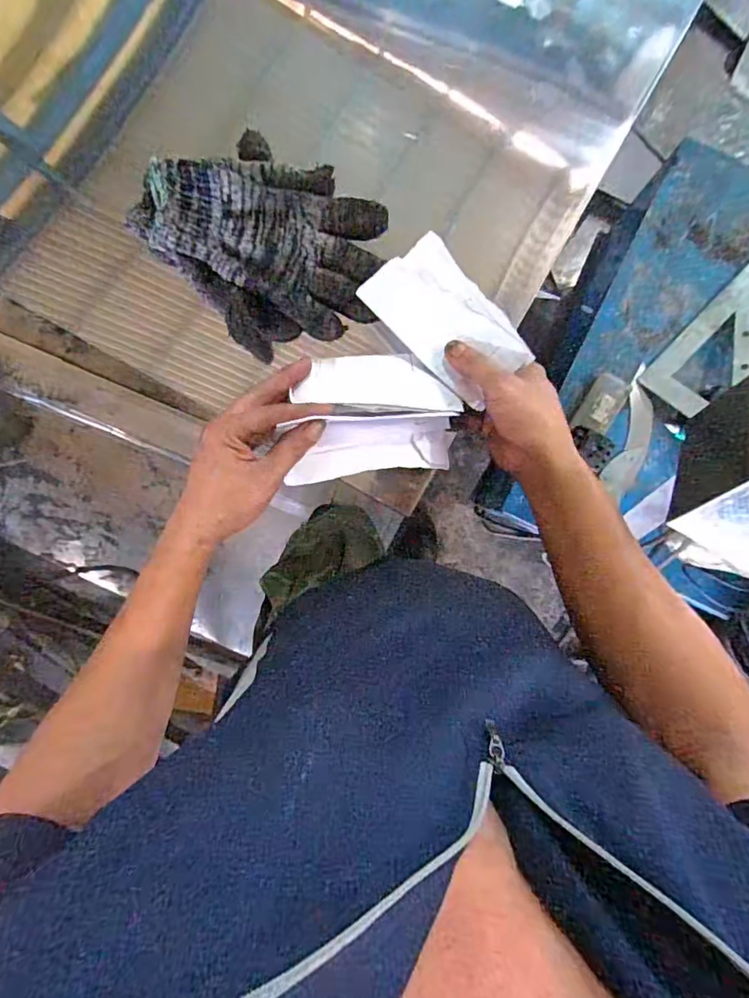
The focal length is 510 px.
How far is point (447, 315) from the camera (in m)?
0.45
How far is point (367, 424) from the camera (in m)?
0.43
